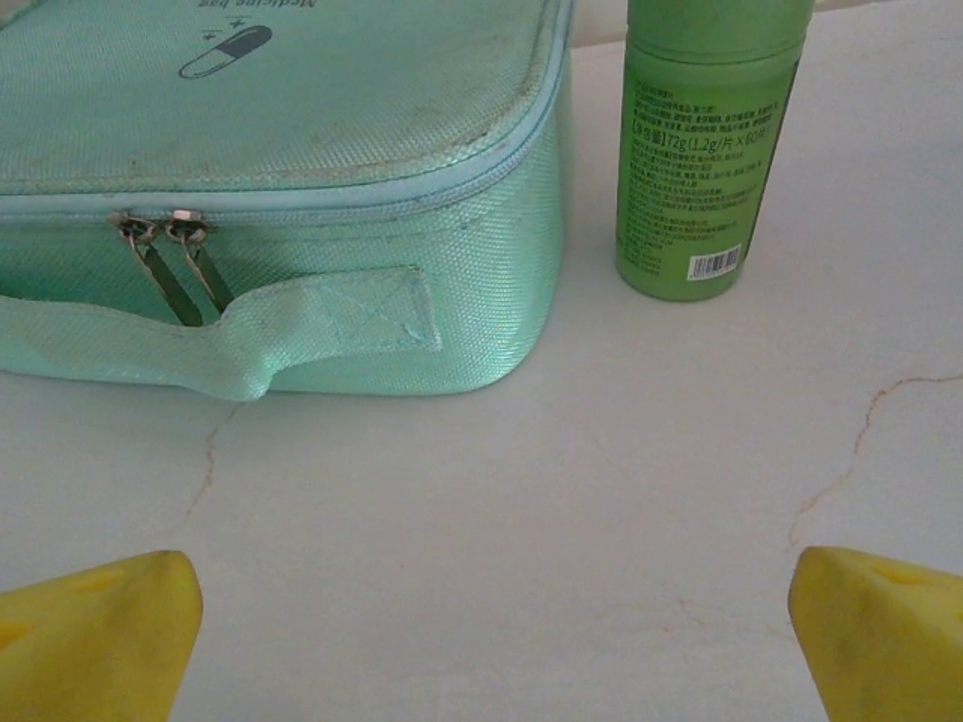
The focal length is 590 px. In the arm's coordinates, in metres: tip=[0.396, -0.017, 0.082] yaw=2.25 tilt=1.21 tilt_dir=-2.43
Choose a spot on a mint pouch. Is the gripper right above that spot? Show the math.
Mint pouch: pixel (271, 181)
Where the gripper would land: (522, 694)
Offset right in the picture: about -0.050 m
Offset up in the picture: about 0.091 m
Picture right, in the arm's axes = (cos(yaw), sin(yaw)) = (cos(2.25), sin(2.25)) = (-0.628, 0.778)
Picture up, in the arm's axes = (-sin(yaw), cos(yaw)) = (-0.778, -0.628)
Move = offset right * picture right + offset up * picture up = -0.050 * (-0.628, 0.778) + 0.091 * (-0.778, -0.628) = (-0.039, -0.096) m
Goal = tip + move = (0.396, -0.017) + (-0.039, -0.096) = (0.357, -0.113) m
Length of the move = sqrt((-0.039)^2 + (-0.096)^2) = 0.104 m
Lined up (within 0.02 m)? 0.104 >= 0.02, so no
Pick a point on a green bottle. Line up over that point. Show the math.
Green bottle: pixel (709, 136)
Where the gripper would land: (522, 694)
Offset right in the picture: about 0.067 m
Offset up in the picture: about 0.126 m
Picture right, in the arm's axes = (cos(yaw), sin(yaw)) = (cos(2.25), sin(2.25)) = (-0.628, 0.778)
Picture up, in the arm's axes = (-sin(yaw), cos(yaw)) = (-0.778, -0.628)
Move = offset right * picture right + offset up * picture up = 0.067 * (-0.628, 0.778) + 0.126 * (-0.778, -0.628) = (-0.140, -0.027) m
Goal = tip + move = (0.396, -0.017) + (-0.140, -0.027) = (0.256, -0.044) m
Length of the move = sqrt((-0.140)^2 + (-0.027)^2) = 0.143 m
Lined up to begin with (within 0.02 m)? 0.143 >= 0.02, so no
